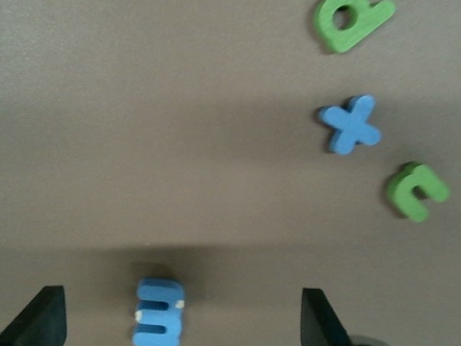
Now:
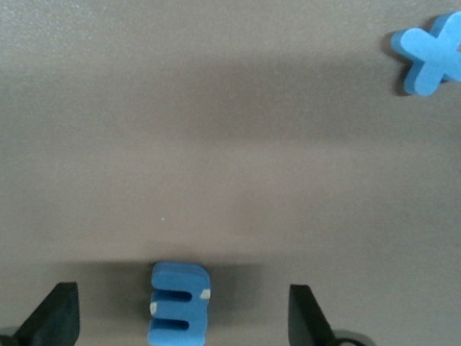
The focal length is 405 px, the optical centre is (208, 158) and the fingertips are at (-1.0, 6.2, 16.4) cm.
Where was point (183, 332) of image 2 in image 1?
[162, 336]
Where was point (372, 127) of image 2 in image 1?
[307, 174]
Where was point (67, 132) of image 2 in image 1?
[73, 152]
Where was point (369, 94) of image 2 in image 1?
[305, 150]
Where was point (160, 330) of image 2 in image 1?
[144, 334]
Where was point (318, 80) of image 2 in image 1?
[266, 136]
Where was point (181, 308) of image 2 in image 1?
[160, 316]
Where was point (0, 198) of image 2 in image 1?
[16, 206]
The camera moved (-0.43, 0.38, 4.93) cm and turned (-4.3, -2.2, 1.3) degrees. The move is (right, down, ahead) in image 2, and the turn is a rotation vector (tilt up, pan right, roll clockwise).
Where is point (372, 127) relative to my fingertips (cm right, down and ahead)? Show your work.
In image 1: (307, 174)
Lens distortion: small
Without the rotation = (307, 174) rotated by (4.3, 2.2, -1.3) degrees = (324, 141)
Shift in x = 324 − 372 = -48 px
Pixels from centre = 324 − 208 = 116 px
Depth = (focal length × move right − pixels from centre × move ahead) ÷ shift = (405 × (-0.43) − 116 × 4.93) ÷ (-48) = (-174.15 − 571.88) ÷ (-48) = -746.03 ÷ (-48) = 15.5 cm
Right of the camera = (x − centre x) × depth ÷ focal length = (372 − 208) × 15.5 ÷ 405 = 6.3 cm
Down from the camera = (y − centre y) × depth ÷ focal length = (127 − 158) × 15.5 ÷ 405 = -1.2 cm
From the fingertips = (right, down, depth) − fingertips = (6.3, -1.2, 15.5) − (-1.0, 6.2, 16.4) = (7.3, -7.4, -0.9) cm
Between the fingers? no
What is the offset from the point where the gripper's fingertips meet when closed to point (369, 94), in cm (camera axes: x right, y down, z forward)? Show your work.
In image 1: (305, 150)
Lens distortion: small
Without the rotation = (305, 150) rotated by (4.3, 2.2, -1.3) degrees = (322, 117)
Shift in x = 322 − 369 = -47 px
Pixels from centre = 322 − 208 = 114 px
Depth = (focal length × move right − pixels from centre × move ahead) ÷ shift = (405 × (-0.43) − 114 × 4.93) ÷ (-47) = (-174.15 − 562.02) ÷ (-47) = -736.17 ÷ (-47) = 15.7 cm
Right of the camera = (x − centre x) × depth ÷ focal length = (369 − 208) × 15.7 ÷ 405 = 6.2 cm
Down from the camera = (y − centre y) × depth ÷ focal length = (94 − 158) × 15.7 ÷ 405 = -2.5 cm
From the fingertips = (right, down, depth) − fingertips = (6.2, -2.5, 15.7) − (-1.0, 6.2, 16.4) = (7.2, -8.7, -0.7) cm
Between the fingers? no
